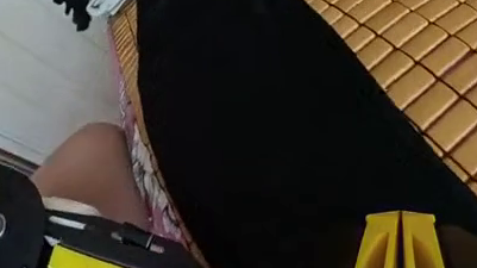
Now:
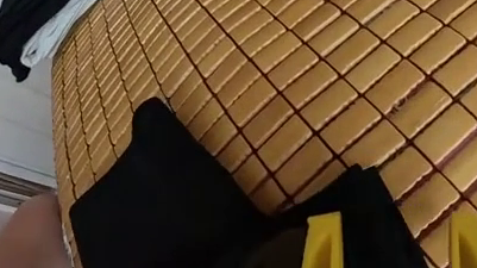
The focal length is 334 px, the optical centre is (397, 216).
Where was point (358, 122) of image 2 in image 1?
[464, 16]
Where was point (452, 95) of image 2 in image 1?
out of view
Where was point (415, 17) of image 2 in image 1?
out of view
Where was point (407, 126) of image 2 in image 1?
out of view
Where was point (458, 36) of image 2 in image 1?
out of view
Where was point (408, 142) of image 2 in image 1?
out of view
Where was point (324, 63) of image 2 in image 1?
out of view
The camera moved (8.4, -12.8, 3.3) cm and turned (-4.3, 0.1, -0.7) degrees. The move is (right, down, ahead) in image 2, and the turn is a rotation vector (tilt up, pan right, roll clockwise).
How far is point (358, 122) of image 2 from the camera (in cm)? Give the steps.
Same point in image 1: (464, 16)
Lens distortion: too large to triangulate
Estimated depth ≈ 20.7 cm
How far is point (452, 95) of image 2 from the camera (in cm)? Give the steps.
Same point in image 1: out of view, so can't triangulate
Estimated depth ≈ 20.1 cm
